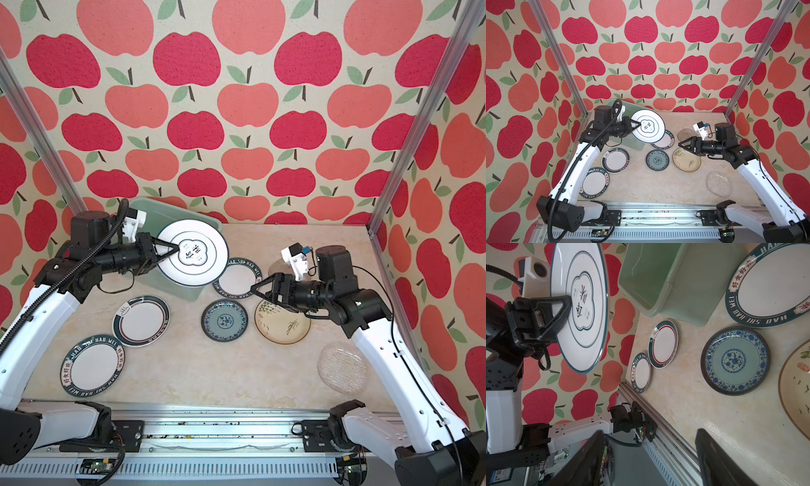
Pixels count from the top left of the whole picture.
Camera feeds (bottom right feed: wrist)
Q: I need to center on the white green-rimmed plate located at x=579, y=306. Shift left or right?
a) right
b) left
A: b
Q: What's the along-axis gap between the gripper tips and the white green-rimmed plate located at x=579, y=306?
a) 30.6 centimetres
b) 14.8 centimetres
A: b
